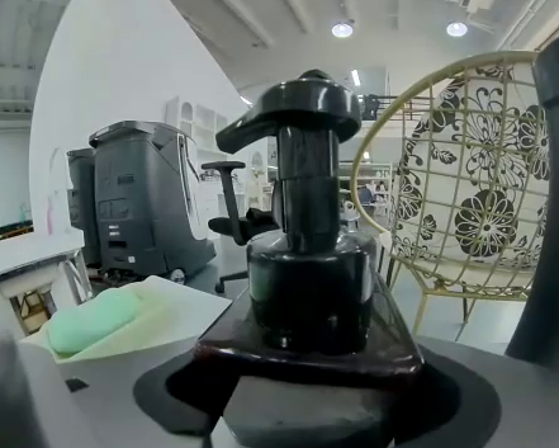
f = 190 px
**Question:** What's the range from the camera to point (186, 113), in m? Format: JSON
**Answer:** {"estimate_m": 2.31}

**Question:** distance from camera to point (224, 123), in m? Format: JSON
**Answer:** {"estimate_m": 3.02}

**Question:** So how far is point (186, 113) from point (384, 142), in m? Format: JSON
**Answer:** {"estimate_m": 4.61}

**Question:** What's the camera's distance to point (174, 319), in m? Format: JSON
**Answer:** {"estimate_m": 0.15}

**Question:** Work out which of point (247, 377) and point (354, 81) is closer to the camera. Format: JSON
**Answer:** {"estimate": "point (247, 377)"}

**Question:** distance from camera to point (384, 142), in m? Format: JSON
**Answer:** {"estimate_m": 4.47}

**Question:** distance point (354, 81) and point (247, 377)
[m] Format: JSON
**Answer:** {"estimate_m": 6.47}

